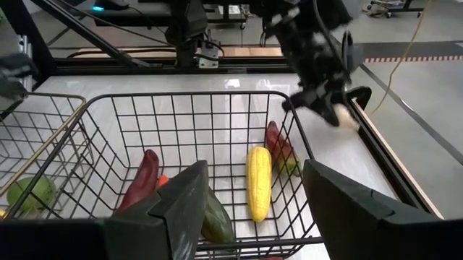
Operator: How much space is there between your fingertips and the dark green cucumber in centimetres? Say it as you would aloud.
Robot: Twenty-two centimetres
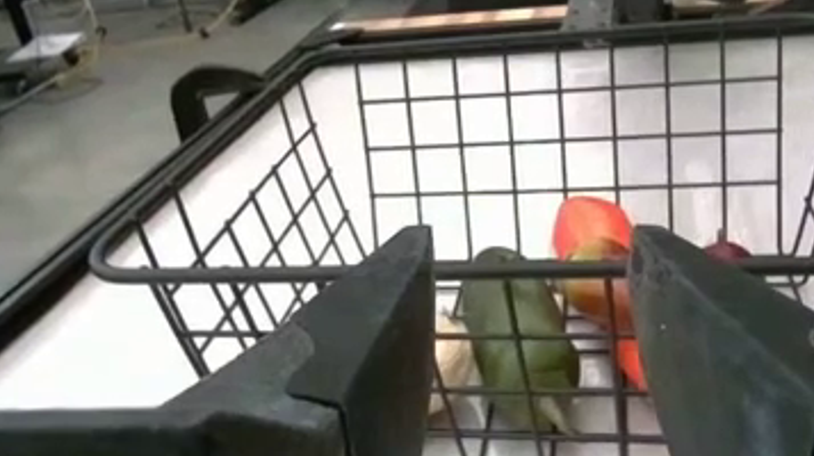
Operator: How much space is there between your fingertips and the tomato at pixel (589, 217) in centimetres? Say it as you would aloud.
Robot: Twenty-seven centimetres
